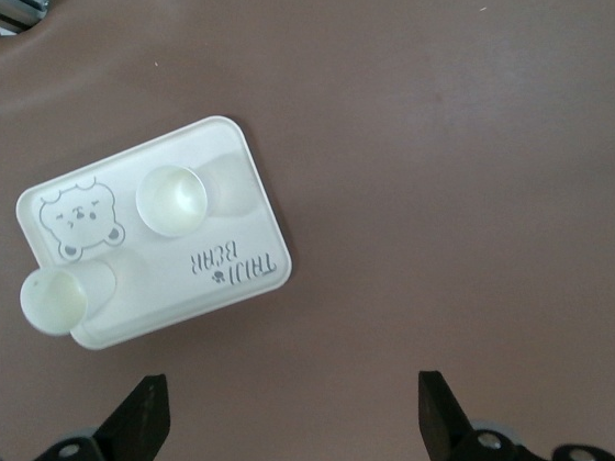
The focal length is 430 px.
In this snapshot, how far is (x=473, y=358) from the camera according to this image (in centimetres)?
53.7

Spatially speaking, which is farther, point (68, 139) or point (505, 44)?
point (68, 139)

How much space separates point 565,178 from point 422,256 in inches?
7.54

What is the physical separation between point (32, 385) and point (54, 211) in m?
0.250

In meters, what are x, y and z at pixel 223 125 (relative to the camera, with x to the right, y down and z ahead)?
(-0.101, -0.126, 0.512)

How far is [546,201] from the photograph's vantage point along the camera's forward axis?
1.630 feet

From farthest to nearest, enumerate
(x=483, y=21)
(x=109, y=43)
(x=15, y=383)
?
(x=15, y=383)
(x=109, y=43)
(x=483, y=21)

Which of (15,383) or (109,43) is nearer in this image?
(109,43)

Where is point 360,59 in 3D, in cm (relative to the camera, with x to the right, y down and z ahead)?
(6.2, -19.9, 48.9)

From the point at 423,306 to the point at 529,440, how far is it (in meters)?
0.235

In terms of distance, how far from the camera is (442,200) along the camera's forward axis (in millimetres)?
508

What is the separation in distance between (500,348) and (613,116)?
308mm

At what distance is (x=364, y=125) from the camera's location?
1.645ft

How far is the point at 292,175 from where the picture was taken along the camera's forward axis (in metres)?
0.519

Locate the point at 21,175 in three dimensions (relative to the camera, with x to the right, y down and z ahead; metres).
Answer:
(-0.364, -0.071, 0.548)

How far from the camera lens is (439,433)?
0.121m

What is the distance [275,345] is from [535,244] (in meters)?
0.350

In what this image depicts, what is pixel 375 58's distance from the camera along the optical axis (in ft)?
1.599

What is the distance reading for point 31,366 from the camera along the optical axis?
593 mm

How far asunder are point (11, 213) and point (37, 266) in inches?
2.96

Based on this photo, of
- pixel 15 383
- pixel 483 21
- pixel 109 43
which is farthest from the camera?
pixel 15 383

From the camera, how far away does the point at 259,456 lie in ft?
1.925
